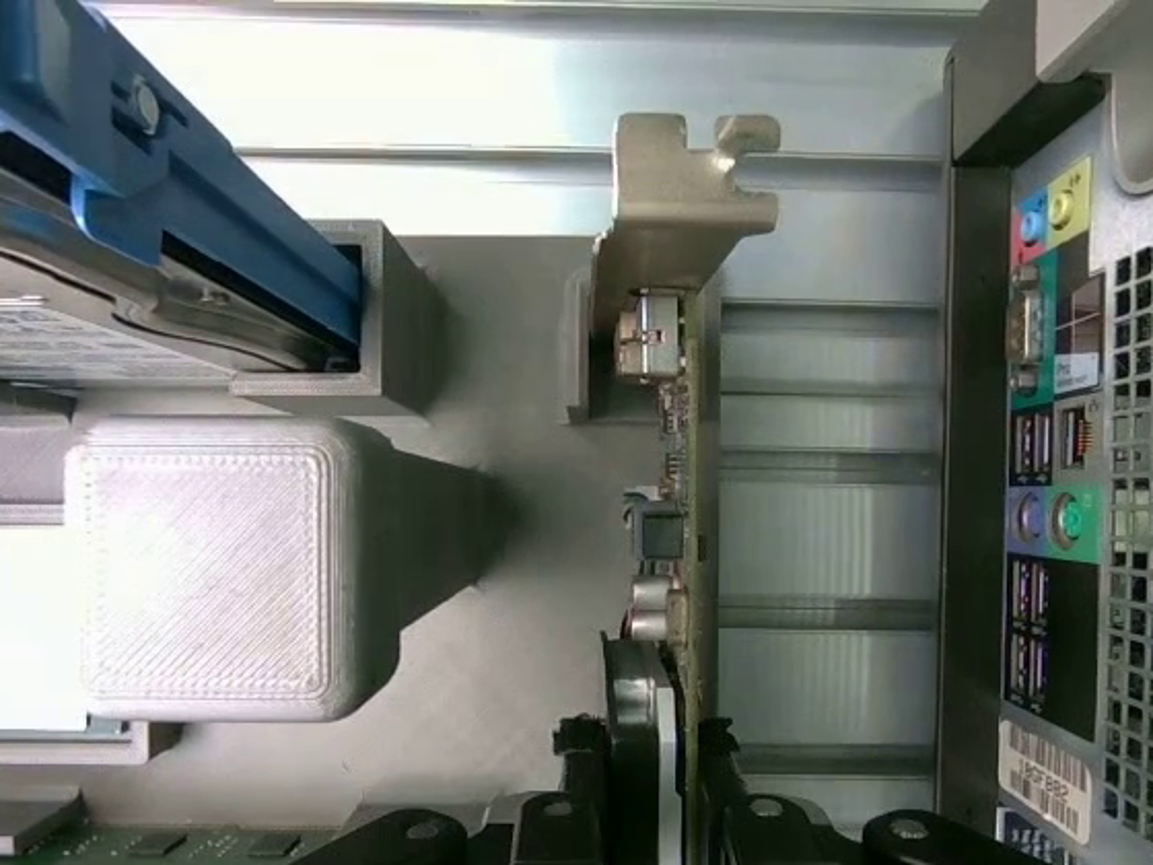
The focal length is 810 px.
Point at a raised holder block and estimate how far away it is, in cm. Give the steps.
Location: (202, 579)
Edge pixels: (289, 419), (289, 721)
Apparent size = 721 − 419 = 302 px
True size ≈ 2.8 cm
Depth = focal length × true size ÷ apparent size = 810 × 2.8 ÷ 302 = 7.5 cm
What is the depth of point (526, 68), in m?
0.217
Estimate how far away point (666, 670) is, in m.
0.148
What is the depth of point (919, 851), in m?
0.099
